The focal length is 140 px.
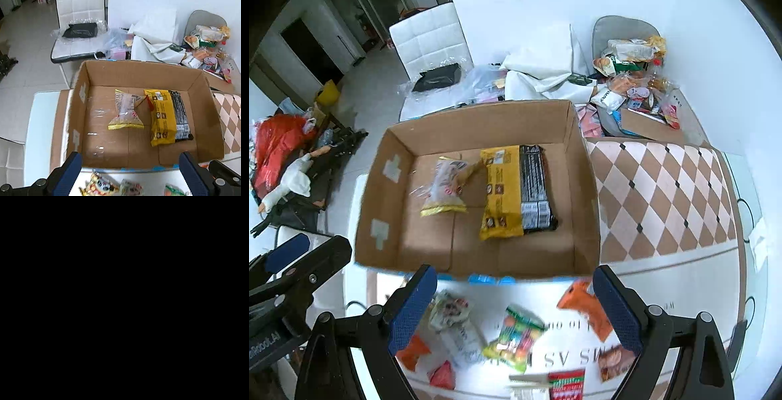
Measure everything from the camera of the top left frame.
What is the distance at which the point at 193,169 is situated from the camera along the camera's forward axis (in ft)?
0.239

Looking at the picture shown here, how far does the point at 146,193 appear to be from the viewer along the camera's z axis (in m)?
0.287

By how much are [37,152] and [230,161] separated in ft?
1.967

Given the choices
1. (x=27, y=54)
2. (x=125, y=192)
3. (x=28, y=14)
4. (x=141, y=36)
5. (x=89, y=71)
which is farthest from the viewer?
(x=28, y=14)

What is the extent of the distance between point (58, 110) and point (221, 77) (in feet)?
3.411

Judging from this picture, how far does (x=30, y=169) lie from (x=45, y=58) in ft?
4.794

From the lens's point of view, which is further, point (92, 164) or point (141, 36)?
point (141, 36)

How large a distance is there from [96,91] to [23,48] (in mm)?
1887

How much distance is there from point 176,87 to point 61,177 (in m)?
0.406

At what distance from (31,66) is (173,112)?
162.5 cm

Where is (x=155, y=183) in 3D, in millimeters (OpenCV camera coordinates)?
(85, 212, 299)

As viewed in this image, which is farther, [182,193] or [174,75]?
[174,75]

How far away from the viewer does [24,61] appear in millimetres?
1433

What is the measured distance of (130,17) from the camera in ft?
2.951

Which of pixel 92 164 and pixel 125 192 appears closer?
pixel 125 192

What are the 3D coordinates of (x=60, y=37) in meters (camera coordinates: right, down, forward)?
(-0.465, -0.478, 0.957)

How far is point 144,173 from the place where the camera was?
31.2 centimetres

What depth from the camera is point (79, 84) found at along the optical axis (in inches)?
12.64

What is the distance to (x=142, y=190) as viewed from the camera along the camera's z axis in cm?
28.0

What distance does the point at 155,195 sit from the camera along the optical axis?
11.17 inches

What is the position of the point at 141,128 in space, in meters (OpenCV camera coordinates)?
(0.055, 0.080, 0.362)

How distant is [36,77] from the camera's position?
51.83 inches

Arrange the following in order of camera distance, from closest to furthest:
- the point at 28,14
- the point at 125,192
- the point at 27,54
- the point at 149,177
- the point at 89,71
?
1. the point at 125,192
2. the point at 149,177
3. the point at 89,71
4. the point at 27,54
5. the point at 28,14
